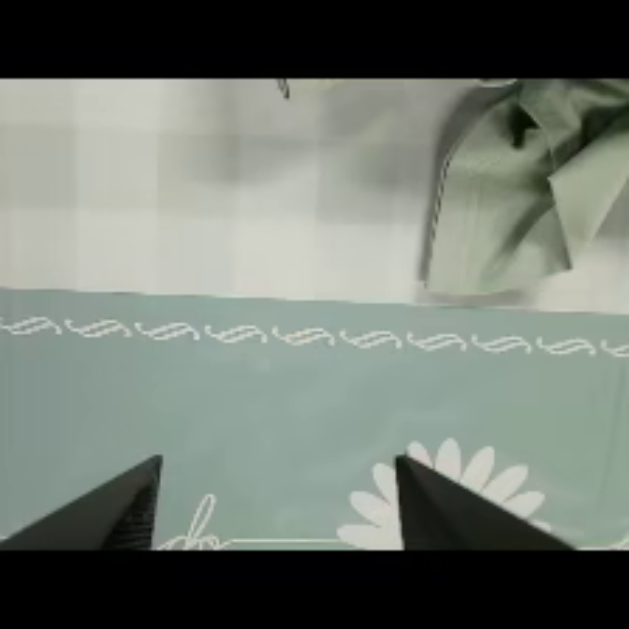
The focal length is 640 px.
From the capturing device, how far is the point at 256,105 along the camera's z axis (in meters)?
0.322

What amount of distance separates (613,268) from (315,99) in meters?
0.184

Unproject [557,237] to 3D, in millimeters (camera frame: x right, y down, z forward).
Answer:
(150, -60, 340)

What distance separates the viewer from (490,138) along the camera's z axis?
330 mm

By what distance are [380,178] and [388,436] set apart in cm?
14.0

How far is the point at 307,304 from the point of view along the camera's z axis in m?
0.343

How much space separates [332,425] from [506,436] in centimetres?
9.9

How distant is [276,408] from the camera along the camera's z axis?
352 millimetres

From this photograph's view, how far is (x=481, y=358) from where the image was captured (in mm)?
354

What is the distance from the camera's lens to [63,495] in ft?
1.165

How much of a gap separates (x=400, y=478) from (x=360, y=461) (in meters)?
0.172

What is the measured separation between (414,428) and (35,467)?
0.209 meters

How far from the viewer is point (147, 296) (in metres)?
0.338

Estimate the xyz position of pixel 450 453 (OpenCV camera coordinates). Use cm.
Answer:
(10.0, 5.8, 36.2)

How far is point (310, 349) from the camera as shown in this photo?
1.140 feet

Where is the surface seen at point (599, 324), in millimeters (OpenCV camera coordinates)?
(179, -14, 355)

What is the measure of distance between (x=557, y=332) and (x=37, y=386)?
0.283 metres

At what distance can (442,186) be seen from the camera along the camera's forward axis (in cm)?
33.5
